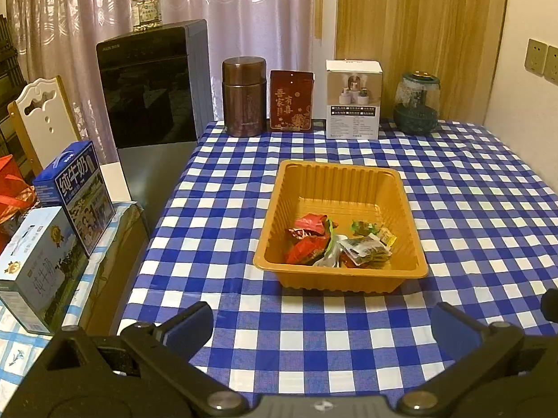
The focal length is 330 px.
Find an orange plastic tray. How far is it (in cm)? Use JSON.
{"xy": [347, 193], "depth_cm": 61.1}
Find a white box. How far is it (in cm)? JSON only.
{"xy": [352, 112], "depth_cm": 78.8}
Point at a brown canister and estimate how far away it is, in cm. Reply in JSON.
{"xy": [243, 74], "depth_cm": 73.1}
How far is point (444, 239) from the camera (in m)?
0.536
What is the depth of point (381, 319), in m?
0.410
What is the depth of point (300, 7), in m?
1.411
